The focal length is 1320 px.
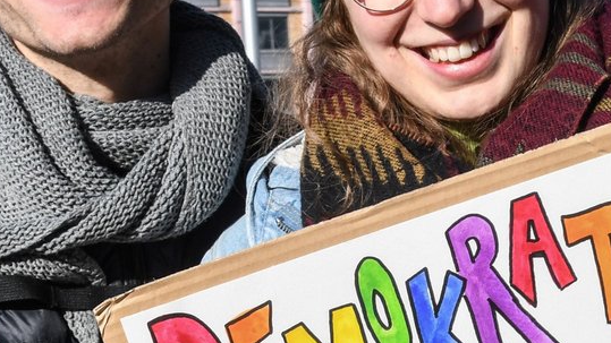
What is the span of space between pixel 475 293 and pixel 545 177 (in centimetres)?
18

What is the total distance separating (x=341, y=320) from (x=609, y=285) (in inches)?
14.0

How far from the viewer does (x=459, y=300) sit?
5.64ft

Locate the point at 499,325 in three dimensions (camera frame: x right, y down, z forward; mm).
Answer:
(255, 202, 1719)

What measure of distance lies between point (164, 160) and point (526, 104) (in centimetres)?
65

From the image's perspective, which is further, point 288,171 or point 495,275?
point 288,171

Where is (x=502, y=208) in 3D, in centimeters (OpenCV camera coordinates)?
(26, 5, 172)

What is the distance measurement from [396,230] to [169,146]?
27.9 inches

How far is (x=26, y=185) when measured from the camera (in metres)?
2.18

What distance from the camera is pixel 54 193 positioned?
219 cm

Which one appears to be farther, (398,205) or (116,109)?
(116,109)

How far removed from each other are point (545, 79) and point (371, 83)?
0.31 meters

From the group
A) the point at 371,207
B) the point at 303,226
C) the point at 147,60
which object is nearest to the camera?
the point at 371,207

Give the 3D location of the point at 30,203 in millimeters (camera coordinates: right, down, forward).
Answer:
(-448, 52, 2159)

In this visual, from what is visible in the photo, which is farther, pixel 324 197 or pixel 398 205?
pixel 324 197

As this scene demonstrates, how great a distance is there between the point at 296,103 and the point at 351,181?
28 centimetres

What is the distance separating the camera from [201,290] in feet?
5.54

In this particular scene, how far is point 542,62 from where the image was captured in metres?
2.12

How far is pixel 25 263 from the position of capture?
2.13 meters

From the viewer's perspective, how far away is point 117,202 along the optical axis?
7.13 feet

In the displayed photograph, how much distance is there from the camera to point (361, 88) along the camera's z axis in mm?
2198

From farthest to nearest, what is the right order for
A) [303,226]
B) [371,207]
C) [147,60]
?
[147,60], [303,226], [371,207]

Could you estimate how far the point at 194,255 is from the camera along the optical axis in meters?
2.33
